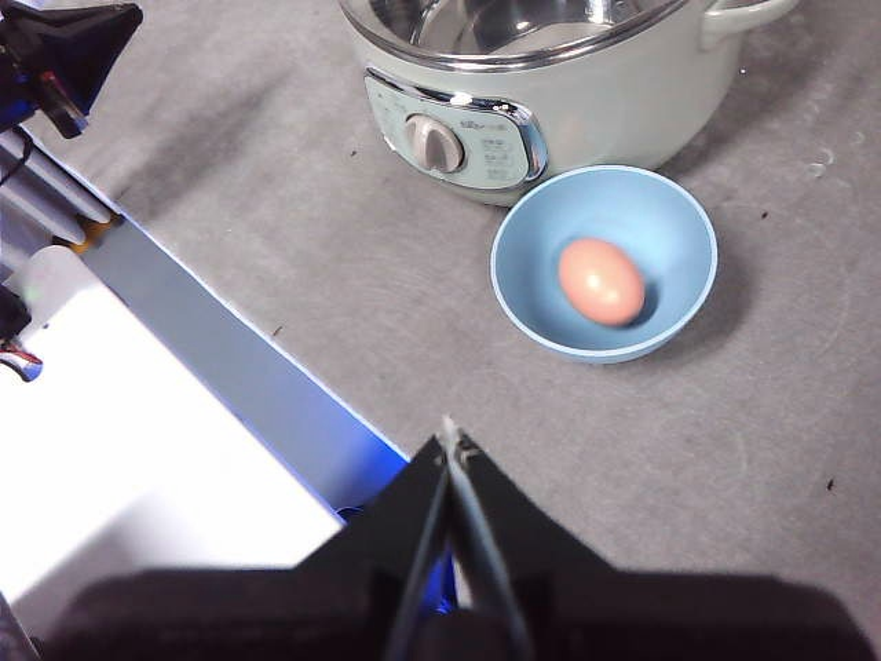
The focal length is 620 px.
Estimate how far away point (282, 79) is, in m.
0.55
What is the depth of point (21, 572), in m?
0.41
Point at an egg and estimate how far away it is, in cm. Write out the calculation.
Position in the image: (602, 281)
Opposite edges: (569, 243), (632, 319)
Apparent size = √((632 − 569)² + (319 − 243)²) = 99 px
Actual size ≈ 5.8 cm
Depth = focal length × actual size ÷ apparent size = 620 × 5.8 ÷ 99 = 36.3 cm
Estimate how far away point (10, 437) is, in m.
0.45
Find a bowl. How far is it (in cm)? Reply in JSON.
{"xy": [530, 295], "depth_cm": 37.4}
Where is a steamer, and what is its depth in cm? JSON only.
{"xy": [604, 110], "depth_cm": 33.0}
